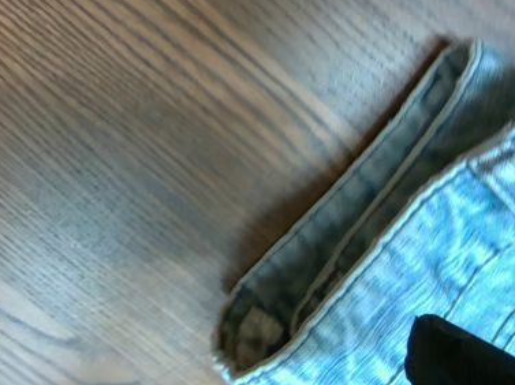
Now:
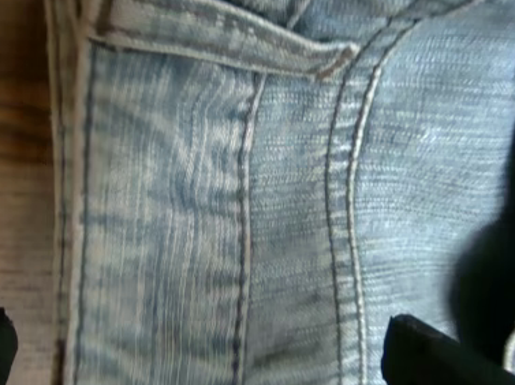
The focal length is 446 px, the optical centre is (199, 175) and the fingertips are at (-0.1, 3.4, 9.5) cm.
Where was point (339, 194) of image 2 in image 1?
[508, 331]
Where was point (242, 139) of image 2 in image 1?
[485, 262]
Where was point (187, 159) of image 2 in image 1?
[453, 252]
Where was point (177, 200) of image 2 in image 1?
[433, 269]
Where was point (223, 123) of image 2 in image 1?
[484, 247]
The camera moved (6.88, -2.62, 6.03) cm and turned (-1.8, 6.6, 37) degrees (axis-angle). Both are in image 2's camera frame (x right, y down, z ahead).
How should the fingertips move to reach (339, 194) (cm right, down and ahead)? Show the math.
Match in image 1: (508, 331)
Lens distortion: small
With the camera's turn undone = (508, 331) rotated by (1.8, -6.6, -37) degrees = (463, 121)
Shift in x = 463 - 339 = 124 px
Pixels from centre = 463 - 199 = 264 px
Depth = (focal length × move right - pixels from centre × move ahead) / shift = (446 × 6.88 - 264 × 6.03) / 124 = (3068.48 - 1591.92) / 124 = 1476.56 / 124 = 11.9 cm
Right of the camera = (x - centre x) × depth / focal length = (339 - 199) × 11.9 / 446 = 3.7 cm
Down from the camera = (y - centre y) × depth / focal length = (194 - 175) × 11.9 / 446 = 0.5 cm
Offset = (right, down, depth) - fingertips = (3.7, 0.5, 11.9) - (-0.1, 3.4, 9.5) = (3.8, -2.9, 2.4) cm
Is that point where the fingertips would close? no
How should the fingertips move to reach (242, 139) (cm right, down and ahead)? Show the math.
Match in image 1: (485, 262)
Lens distortion: small
With the camera's turn undone = (485, 262) rotated by (1.8, -6.6, -37) degrees = (411, 82)
Shift in x = 411 - 242 = 169 px
Pixels from centre = 411 - 199 = 212 px
Depth = (focal length × move right - pixels from centre × move ahead) / shift = (446 × 6.88 - 212 × 6.03) / 169 = (3068.48 - 1278.36) / 169 = 1790.12 / 169 = 10.6 cm
Right of the camera = (x - centre x) × depth / focal length = (242 - 199) × 10.6 / 446 = 1.0 cm
Down from the camera = (y - centre y) × depth / focal length = (139 - 175) × 10.6 / 446 = -0.9 cm
Offset = (right, down, depth) - fingertips = (1.0, -0.9, 10.6) - (-0.1, 3.4, 9.5) = (1.1, -4.3, 1.1) cm
Is that point where the fingertips would close? no
